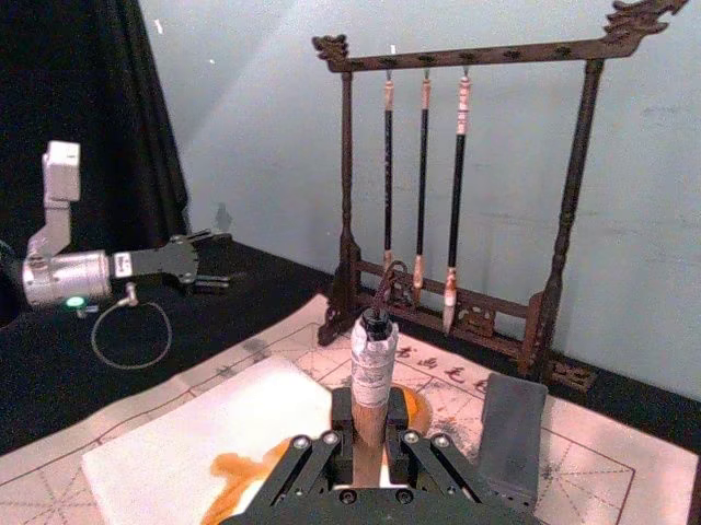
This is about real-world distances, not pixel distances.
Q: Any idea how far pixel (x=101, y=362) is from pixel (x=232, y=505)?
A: 12.2 inches.
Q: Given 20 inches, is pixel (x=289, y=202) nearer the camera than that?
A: Nope.
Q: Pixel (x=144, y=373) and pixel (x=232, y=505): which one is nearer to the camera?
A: Pixel (x=232, y=505).
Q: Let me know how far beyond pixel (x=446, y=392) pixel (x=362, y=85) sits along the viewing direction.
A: 5.5 inches.
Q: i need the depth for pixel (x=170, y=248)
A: 20.4 inches.
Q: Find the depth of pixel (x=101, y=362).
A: 21.8 inches.
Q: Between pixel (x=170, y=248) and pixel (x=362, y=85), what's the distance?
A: 13.6 inches.
